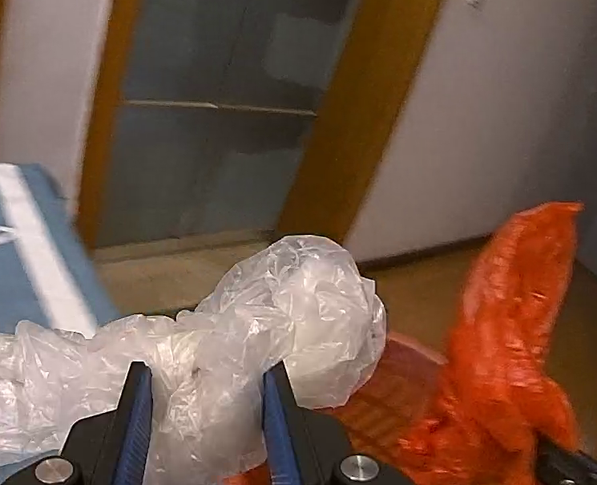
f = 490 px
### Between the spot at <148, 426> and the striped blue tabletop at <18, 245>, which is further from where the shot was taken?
That's the striped blue tabletop at <18, 245>.

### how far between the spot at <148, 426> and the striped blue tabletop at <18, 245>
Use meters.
Around 0.32 metres, point to point.

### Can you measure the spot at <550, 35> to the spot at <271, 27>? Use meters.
Best guess: 1.54 metres.

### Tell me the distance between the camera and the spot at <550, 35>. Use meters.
That's 2.08 metres.

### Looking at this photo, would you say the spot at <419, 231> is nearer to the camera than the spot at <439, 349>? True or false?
False.

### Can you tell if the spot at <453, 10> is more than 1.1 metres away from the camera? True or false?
True.

